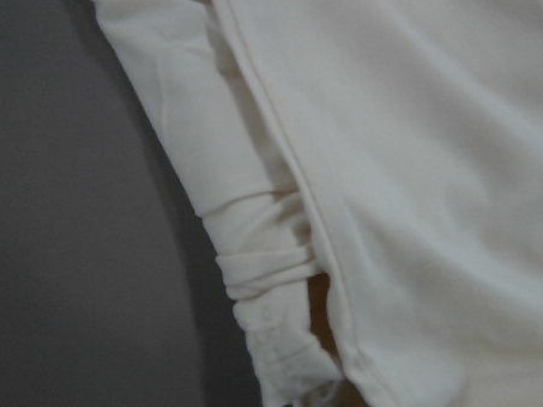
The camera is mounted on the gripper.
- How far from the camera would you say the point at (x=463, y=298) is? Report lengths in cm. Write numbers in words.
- sixteen centimetres
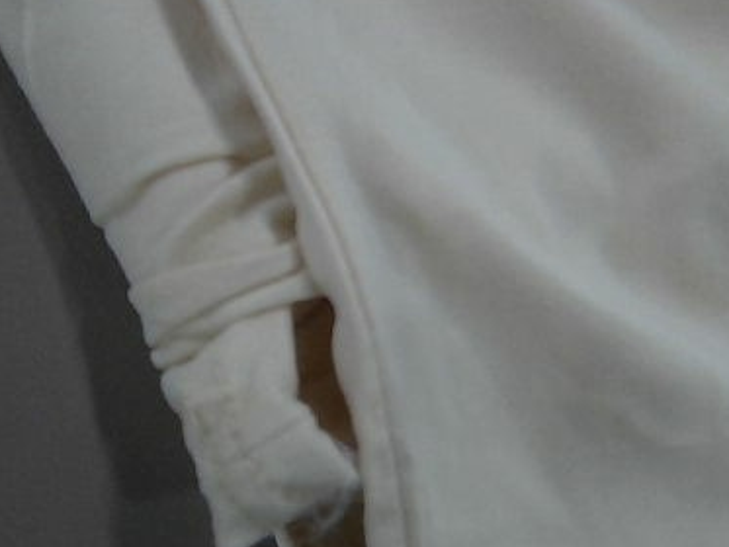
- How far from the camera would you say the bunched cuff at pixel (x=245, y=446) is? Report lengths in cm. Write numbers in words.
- thirteen centimetres
